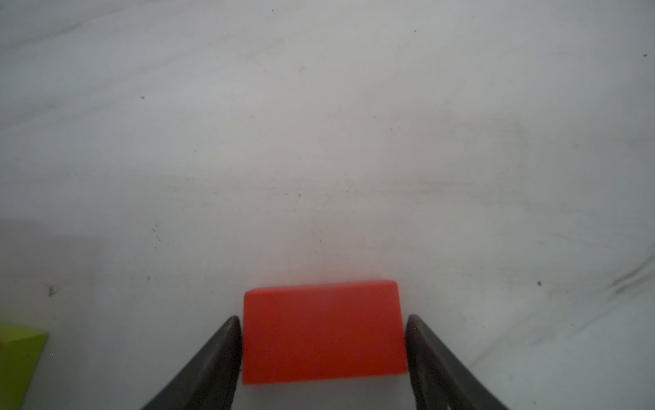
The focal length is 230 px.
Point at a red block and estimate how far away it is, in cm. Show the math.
Position in the image: (326, 330)
Opposite edges: (243, 337), (402, 326)
Span in the image = √((402 - 243)² + (337 - 326)²) = 159 px
True span ≈ 6.1 cm
Distance from the camera = focal length · true span / span in the image = 230 · 6.1 / 159 = 8.8 cm
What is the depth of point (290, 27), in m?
0.141
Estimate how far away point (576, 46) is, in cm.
13.6
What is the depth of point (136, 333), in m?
0.099
